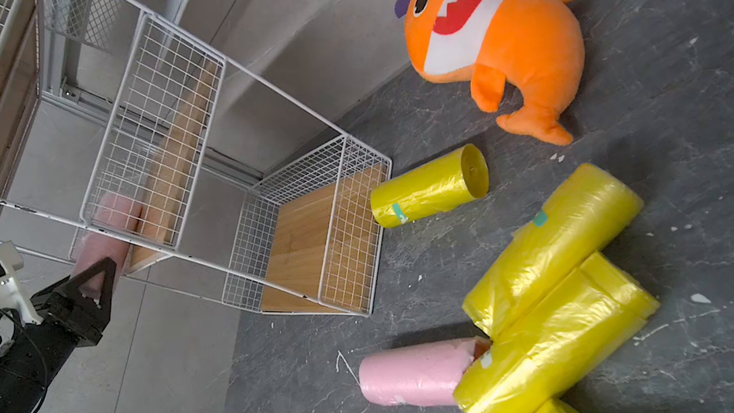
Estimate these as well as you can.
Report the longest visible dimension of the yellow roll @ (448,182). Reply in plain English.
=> The actual length of the yellow roll @ (448,182) is close to 13.0 centimeters.
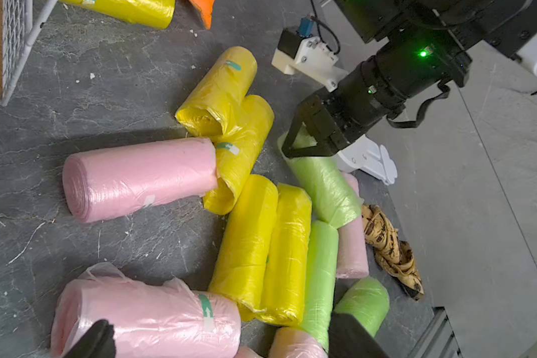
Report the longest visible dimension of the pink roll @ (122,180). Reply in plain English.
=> The actual length of the pink roll @ (122,180) is close to 13.0 centimeters.
